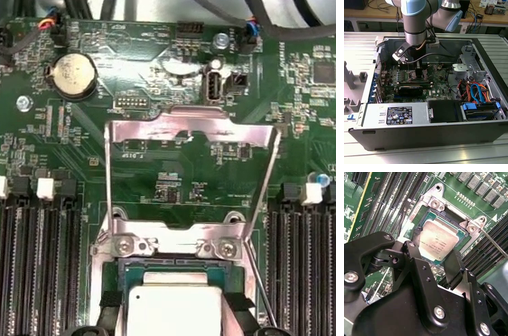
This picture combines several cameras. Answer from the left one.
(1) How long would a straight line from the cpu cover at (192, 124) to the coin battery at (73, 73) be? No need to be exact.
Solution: about 0.06 meters
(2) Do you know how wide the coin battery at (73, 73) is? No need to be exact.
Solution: about 0.02 meters
